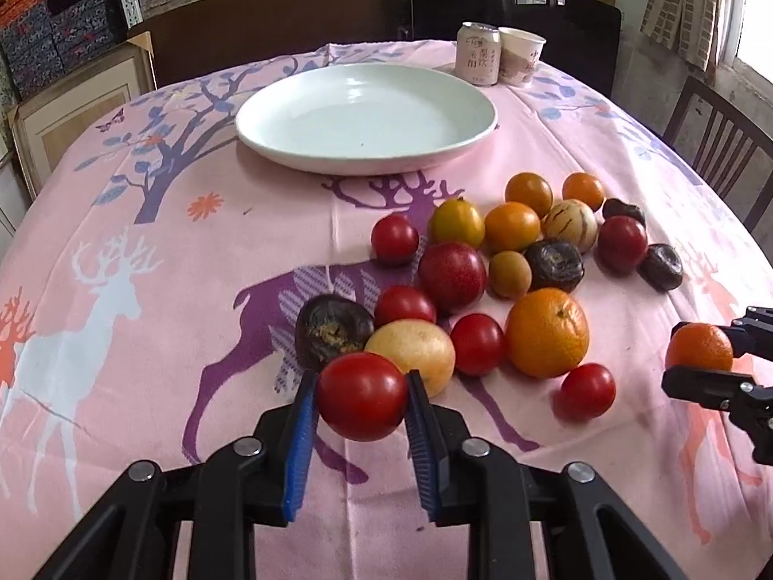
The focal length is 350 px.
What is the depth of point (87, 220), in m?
0.27
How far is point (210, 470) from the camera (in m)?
0.07
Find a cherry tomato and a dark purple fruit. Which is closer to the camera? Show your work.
Cherry tomato: pixel (395, 238), depth ≈ 20.6 cm
Dark purple fruit: pixel (334, 326), depth ≈ 17.4 cm
Comparison: 17.4 < 20.6
Answer: dark purple fruit
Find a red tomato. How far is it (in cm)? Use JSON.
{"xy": [360, 396], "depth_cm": 10.5}
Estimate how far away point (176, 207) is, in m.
0.27
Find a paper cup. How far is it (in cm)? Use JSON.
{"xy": [522, 47], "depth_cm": 36.5}
